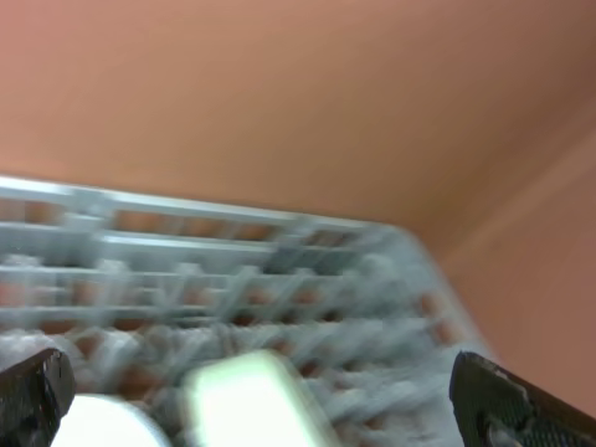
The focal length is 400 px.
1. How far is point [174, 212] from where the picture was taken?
Estimated at 12.4 in.
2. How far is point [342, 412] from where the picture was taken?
Estimated at 13.0 in.
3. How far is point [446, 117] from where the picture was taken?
Estimated at 14.2 in.
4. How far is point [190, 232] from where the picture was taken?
Estimated at 13.5 in.
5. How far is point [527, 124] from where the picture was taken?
Estimated at 16.2 in.
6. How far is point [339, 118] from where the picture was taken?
Estimated at 12.5 in.
